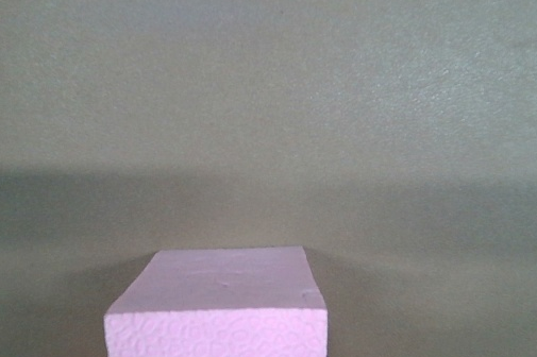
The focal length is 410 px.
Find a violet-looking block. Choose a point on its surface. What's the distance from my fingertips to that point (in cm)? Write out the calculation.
Where the fingertips would meet: at (230, 353), depth ≈ 16.4 cm
Violet-looking block: at (216, 335), depth ≈ 10.9 cm
Forward = object depth − fingertip depth = 10.9 − 16.4 = -5.5 cm
Right of the fingertips ≈ 0.0 cm
Down from the fingertips ≈ -2.5 cm
Distance = √(forward² + right² + down²) = √((-5.5)² + 0.0² + (-2.5)²) = 6.0 cm
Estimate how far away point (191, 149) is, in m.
0.165
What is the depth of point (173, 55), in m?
0.160
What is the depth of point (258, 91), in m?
0.162
